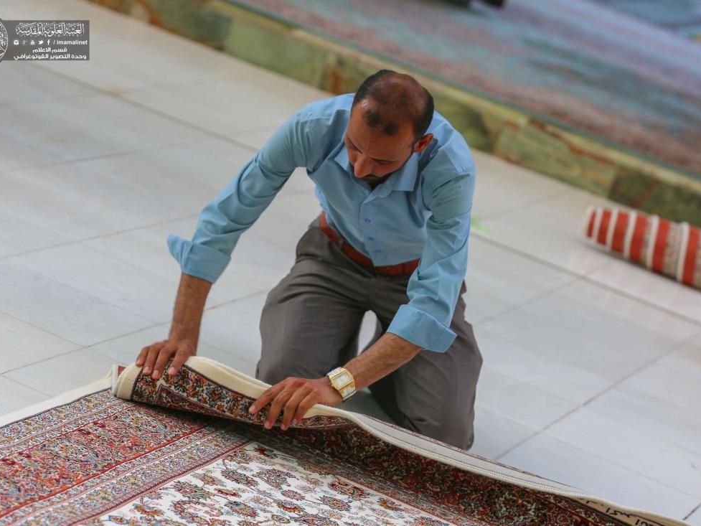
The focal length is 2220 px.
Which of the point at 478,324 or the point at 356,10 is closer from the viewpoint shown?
the point at 478,324

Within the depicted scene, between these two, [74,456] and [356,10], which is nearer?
[74,456]

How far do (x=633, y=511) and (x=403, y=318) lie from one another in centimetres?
65

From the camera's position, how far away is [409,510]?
14.9ft

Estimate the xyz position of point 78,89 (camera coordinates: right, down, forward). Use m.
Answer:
(-1.31, -0.84, 10.71)

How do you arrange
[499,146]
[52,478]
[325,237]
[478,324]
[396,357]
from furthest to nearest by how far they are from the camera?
[499,146]
[478,324]
[325,237]
[396,357]
[52,478]

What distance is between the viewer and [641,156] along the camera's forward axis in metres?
13.0

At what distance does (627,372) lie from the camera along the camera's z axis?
767cm

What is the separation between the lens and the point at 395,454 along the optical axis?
4891mm

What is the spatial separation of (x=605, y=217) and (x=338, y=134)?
533cm

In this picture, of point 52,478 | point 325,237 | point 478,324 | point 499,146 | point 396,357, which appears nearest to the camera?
point 52,478

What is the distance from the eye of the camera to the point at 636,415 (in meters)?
6.93

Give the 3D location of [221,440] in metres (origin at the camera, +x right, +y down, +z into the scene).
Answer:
(-0.28, 0.38, 4.73)

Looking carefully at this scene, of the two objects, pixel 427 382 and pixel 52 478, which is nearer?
pixel 52 478

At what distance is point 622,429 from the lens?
6.67 meters

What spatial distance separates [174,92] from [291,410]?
24.0 ft

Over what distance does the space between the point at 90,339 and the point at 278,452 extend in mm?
1223

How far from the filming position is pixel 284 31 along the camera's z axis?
552 inches

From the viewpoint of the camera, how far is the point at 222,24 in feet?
46.5

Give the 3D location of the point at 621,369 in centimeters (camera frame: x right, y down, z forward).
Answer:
(94, 37, 770)

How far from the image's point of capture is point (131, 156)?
928 cm

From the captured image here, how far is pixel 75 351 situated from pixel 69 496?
5.91 ft

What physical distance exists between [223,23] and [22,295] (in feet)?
27.0
